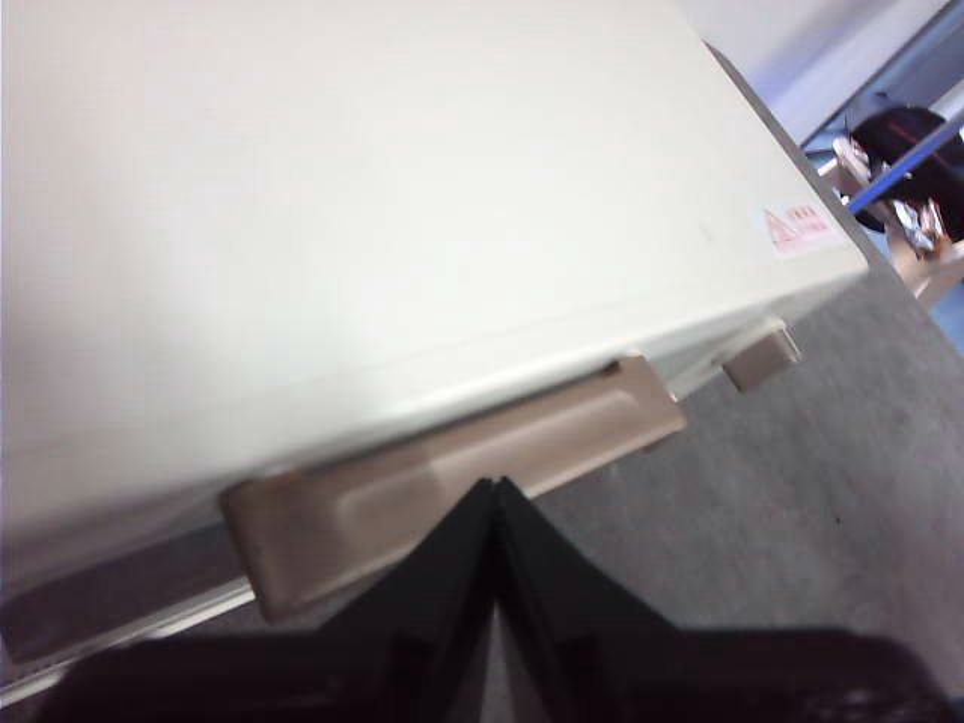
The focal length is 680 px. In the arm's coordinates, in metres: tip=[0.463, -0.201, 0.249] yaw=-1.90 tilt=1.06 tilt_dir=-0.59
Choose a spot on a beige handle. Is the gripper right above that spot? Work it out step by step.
Beige handle: at (454, 482)
Where the gripper would land: (446, 573)
Error right in the picture ≈ 0.006 m
Error up in the picture ≈ 0.028 m
Picture right, in the arm's axes = (cos(yaw), sin(yaw)) = (cos(-1.90), sin(-1.90)) = (-0.323, -0.946)
Picture up, in the arm's axes = (-sin(yaw), cos(yaw)) = (0.946, -0.323)
Move = error right · picture right + error up · picture up = 0.006 · (-0.323, -0.946) + 0.028 · (0.946, -0.323) = (0.025, -0.015) m
New position = tip + move = (0.463, -0.201) + (0.025, -0.015) = (0.488, -0.216) m
Distance to move = √(0.025² + (-0.015)²) = 0.029 m
Lined up (within 0.02 m)? 0.029 ≥ 0.02, so no
